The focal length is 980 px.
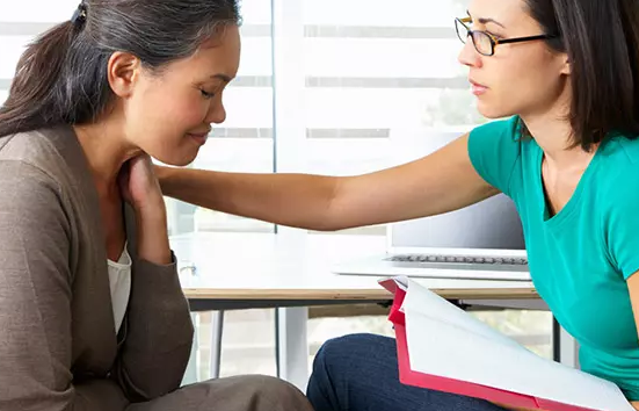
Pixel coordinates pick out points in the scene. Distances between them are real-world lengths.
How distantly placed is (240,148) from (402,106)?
0.55 meters

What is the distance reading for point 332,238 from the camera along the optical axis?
2.75 meters

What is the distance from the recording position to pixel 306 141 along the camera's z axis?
317 centimetres

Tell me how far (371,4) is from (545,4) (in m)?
1.98

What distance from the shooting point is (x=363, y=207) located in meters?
1.65

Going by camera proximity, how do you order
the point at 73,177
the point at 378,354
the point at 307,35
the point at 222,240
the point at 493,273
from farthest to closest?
the point at 307,35, the point at 222,240, the point at 493,273, the point at 378,354, the point at 73,177

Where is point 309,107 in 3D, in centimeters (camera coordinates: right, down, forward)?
(-3, -32, 316)

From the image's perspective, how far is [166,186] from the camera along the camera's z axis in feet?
5.16

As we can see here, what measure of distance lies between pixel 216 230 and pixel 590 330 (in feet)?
6.75

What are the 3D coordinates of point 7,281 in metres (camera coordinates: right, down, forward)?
(-0.34, 0.08, 1.06)

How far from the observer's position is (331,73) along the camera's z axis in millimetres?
3150

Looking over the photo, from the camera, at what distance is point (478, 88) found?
4.30 feet

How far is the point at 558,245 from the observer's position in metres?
1.26

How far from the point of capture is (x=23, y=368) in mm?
1070

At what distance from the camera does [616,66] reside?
1206 mm

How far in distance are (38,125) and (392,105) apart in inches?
80.9

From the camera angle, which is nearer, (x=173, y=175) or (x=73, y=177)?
(x=73, y=177)

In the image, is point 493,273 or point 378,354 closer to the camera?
point 378,354

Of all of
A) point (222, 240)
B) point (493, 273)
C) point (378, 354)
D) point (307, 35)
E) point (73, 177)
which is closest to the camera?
point (73, 177)

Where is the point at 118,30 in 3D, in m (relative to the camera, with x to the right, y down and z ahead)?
(-0.26, -0.22, 1.26)

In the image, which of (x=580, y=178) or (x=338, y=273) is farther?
(x=338, y=273)

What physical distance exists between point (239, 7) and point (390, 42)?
74.5 inches

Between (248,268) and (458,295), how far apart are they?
465mm
